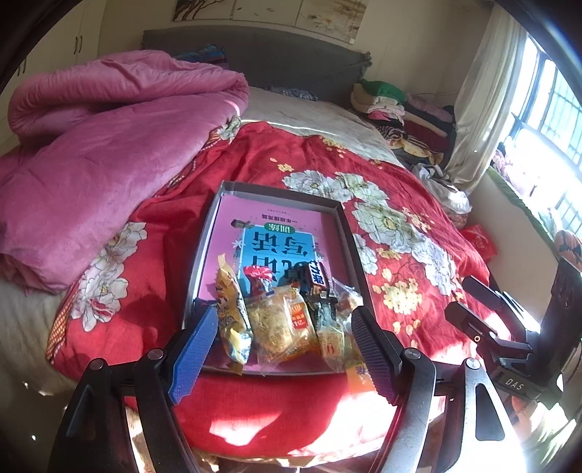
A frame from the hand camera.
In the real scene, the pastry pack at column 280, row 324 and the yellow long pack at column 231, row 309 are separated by 48 millimeters, point to point.
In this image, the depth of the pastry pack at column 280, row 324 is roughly 203 millimeters.
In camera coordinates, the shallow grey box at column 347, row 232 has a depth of 371 millimeters.
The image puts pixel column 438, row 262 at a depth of 397 millimeters.
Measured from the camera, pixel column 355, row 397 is 214 millimeters away.
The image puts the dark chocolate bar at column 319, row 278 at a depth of 278 millimeters.
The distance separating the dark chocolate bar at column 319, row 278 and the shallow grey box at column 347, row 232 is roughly 130 millimeters.
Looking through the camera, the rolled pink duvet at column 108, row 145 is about 276 millimeters away.
